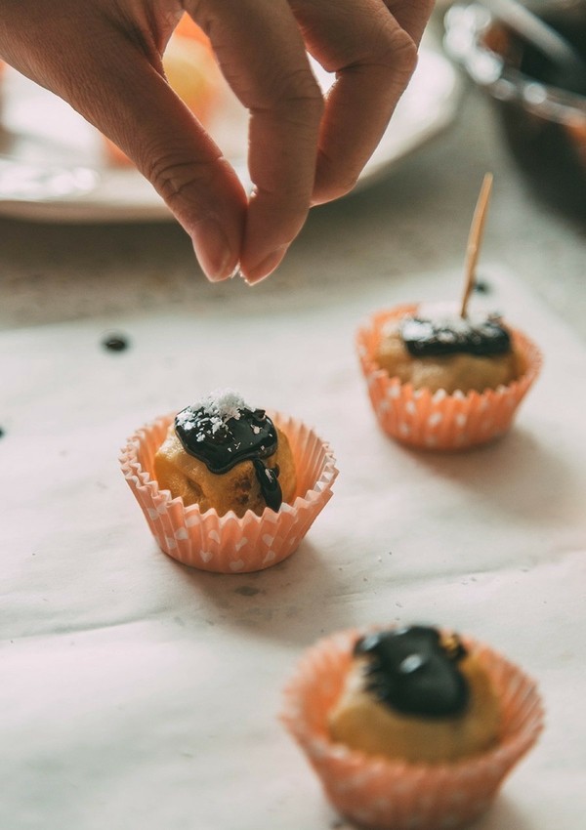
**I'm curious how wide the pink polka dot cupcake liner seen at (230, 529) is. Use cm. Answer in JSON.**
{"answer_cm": 3.9}

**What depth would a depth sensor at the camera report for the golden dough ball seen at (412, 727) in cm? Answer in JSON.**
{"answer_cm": 26.9}

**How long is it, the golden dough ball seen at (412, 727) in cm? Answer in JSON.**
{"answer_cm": 2.9}

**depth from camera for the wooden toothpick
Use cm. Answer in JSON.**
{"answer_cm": 37.8}

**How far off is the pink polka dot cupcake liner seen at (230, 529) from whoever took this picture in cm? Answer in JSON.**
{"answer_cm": 32.6}

